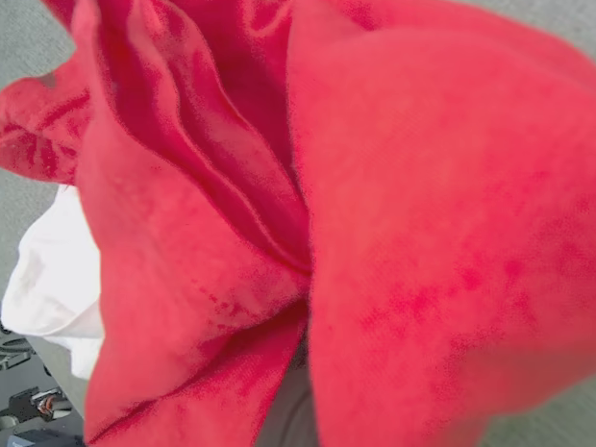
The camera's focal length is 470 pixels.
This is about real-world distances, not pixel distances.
1. So how far is point <56, 146> from point <585, 54>?
6.6 inches
2. Compute the depth of point <47, 257> in camera coordinates.
7.2 inches
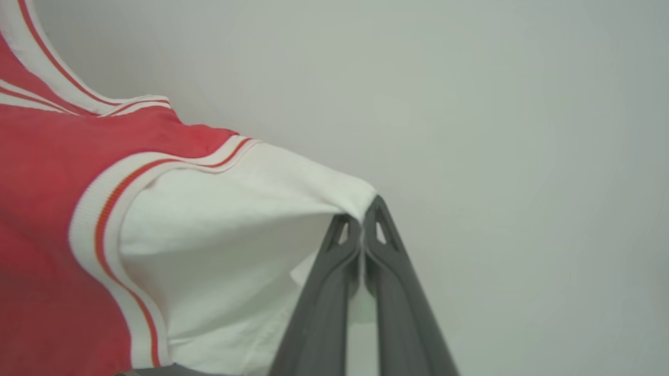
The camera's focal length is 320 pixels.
3. So how far is point <575, 267> from point <448, 316>?
6.1 inches
4. Compute the depth of point <651, 3> in camera coordinates.
8.8 inches
